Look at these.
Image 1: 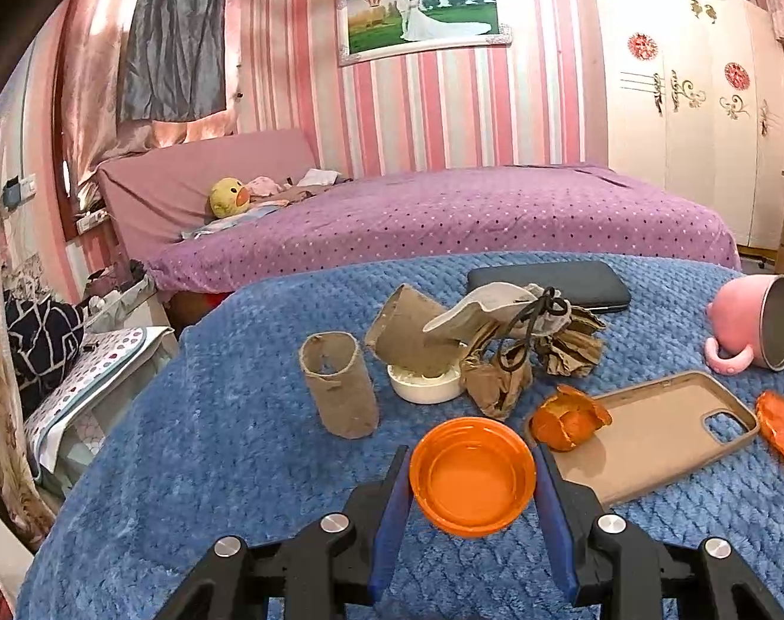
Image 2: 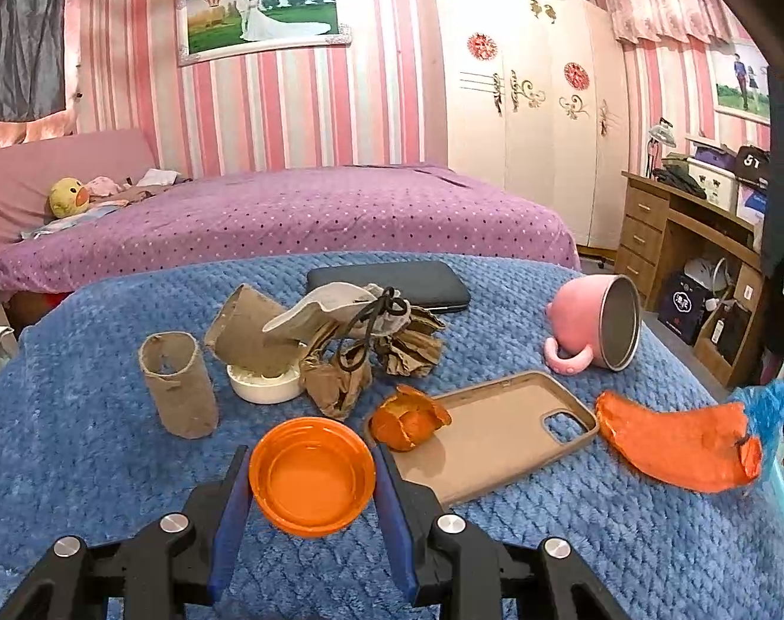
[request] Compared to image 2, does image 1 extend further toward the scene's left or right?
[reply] Left.
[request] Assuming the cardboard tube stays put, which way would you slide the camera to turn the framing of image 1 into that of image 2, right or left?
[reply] Right.
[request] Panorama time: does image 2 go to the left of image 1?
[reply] No.
